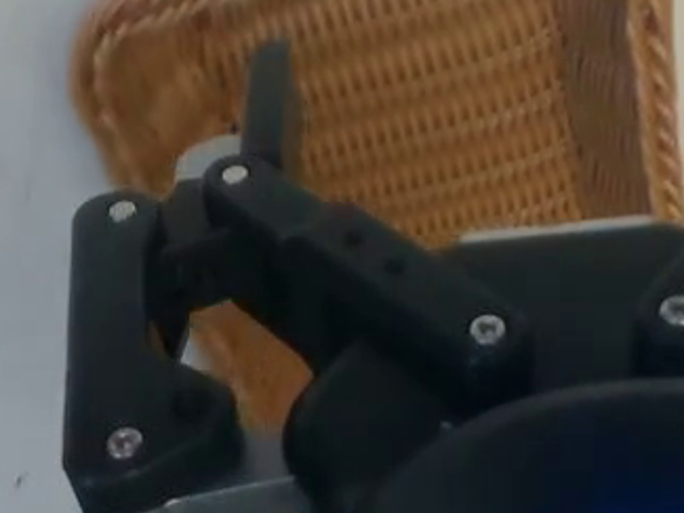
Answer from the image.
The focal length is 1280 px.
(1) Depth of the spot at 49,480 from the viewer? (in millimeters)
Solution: roughly 616 millimeters
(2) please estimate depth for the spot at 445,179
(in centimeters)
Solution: roughly 50.3 centimeters
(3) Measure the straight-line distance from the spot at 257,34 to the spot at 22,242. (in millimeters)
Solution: roughly 142 millimeters
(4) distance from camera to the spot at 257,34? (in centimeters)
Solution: roughly 45.4 centimeters
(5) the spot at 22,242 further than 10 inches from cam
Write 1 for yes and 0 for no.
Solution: 1
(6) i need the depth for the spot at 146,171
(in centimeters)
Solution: roughly 43.7 centimeters
